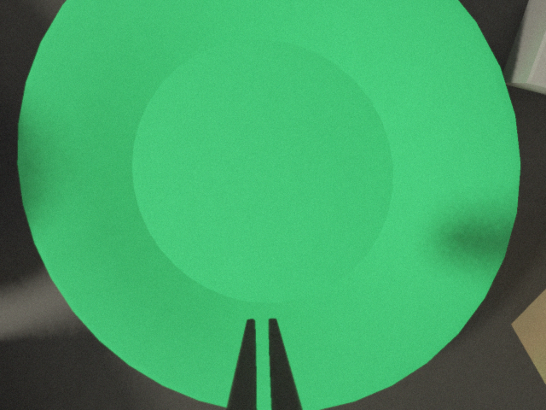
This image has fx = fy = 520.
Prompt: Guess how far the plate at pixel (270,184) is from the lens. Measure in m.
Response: 0.20

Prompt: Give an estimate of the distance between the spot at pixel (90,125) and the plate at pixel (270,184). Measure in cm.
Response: 7

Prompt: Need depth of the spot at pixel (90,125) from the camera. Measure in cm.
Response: 20

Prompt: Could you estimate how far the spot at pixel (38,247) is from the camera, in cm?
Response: 21

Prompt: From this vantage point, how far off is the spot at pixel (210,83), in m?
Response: 0.20

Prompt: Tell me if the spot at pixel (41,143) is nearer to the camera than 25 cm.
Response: Yes

